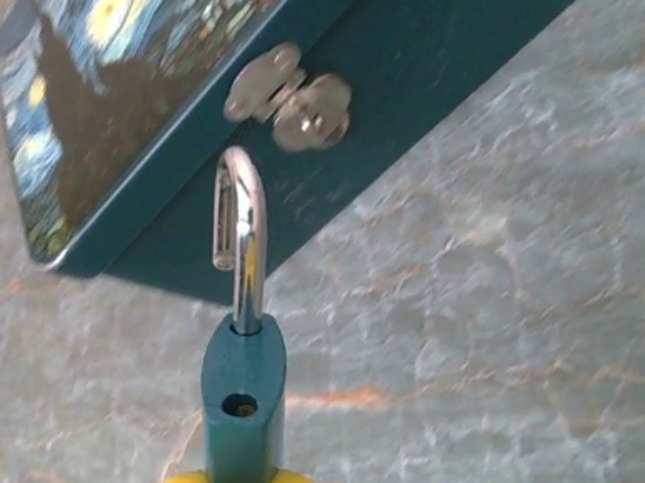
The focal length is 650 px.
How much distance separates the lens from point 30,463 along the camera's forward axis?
0.286m

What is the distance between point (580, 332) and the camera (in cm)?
16.2

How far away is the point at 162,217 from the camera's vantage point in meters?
0.180

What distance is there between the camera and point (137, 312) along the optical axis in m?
0.266

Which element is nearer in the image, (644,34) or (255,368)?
(255,368)

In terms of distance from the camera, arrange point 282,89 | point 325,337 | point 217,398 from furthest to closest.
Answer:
point 325,337 → point 282,89 → point 217,398

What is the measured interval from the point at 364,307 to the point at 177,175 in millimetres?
70

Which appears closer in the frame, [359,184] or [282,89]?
[282,89]

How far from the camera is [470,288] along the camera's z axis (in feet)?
0.594

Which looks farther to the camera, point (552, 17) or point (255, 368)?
point (552, 17)

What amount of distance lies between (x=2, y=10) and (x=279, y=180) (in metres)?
0.370

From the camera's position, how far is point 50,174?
189mm

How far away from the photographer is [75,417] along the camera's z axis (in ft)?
0.897

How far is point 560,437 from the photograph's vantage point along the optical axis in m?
0.158

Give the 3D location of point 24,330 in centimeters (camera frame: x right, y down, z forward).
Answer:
(-15.4, 4.6, 31.9)

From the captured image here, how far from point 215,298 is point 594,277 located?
4.67 inches

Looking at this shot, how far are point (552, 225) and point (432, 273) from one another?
0.034 metres

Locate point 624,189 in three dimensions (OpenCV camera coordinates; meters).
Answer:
(0.072, -0.012, 0.165)

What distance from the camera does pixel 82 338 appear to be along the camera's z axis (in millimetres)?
286

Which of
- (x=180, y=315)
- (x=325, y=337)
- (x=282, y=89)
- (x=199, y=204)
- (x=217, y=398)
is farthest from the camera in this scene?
(x=180, y=315)

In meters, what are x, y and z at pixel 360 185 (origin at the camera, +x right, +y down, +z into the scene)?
(0.011, -0.017, 0.208)

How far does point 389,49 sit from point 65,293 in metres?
0.208

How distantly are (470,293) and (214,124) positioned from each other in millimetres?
82
